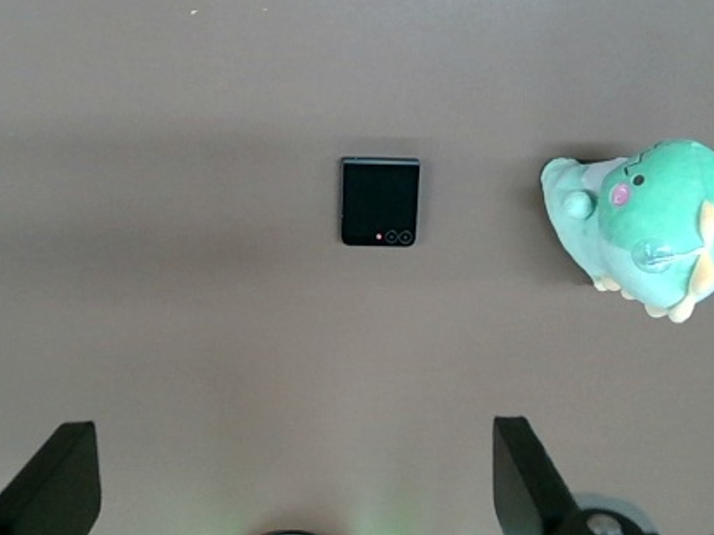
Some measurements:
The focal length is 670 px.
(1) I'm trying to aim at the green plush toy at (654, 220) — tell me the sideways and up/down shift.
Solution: To point right at the green plush toy at (654, 220), I need to shift 23.2 centimeters to the right and 0.2 centimeters up.
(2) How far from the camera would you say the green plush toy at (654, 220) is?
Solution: The camera's distance to the green plush toy at (654, 220) comes out to 46.5 centimeters.
